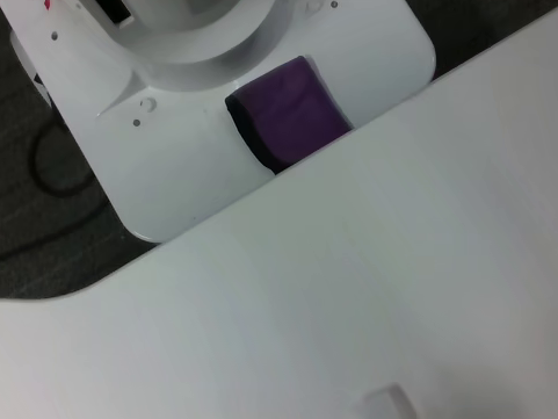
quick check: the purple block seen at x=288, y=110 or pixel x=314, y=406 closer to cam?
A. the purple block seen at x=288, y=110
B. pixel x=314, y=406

B.

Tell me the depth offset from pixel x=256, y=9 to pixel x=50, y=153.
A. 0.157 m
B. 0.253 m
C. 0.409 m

C.

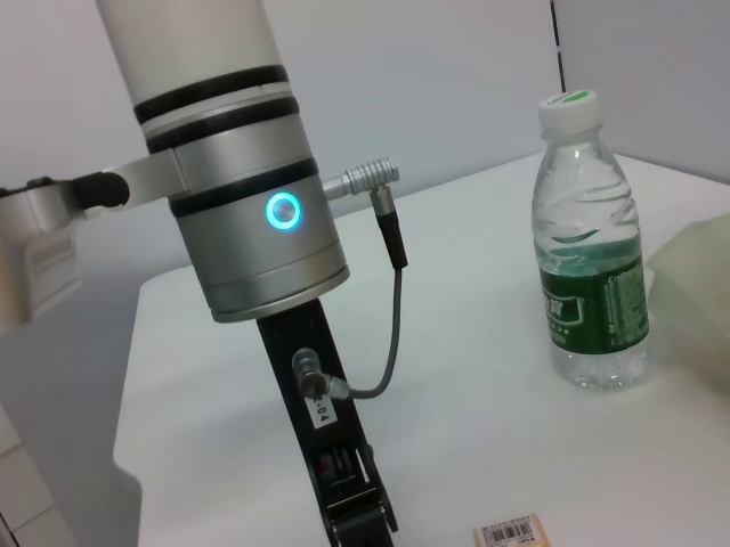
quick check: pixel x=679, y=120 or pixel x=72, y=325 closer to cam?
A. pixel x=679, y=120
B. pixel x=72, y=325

A.

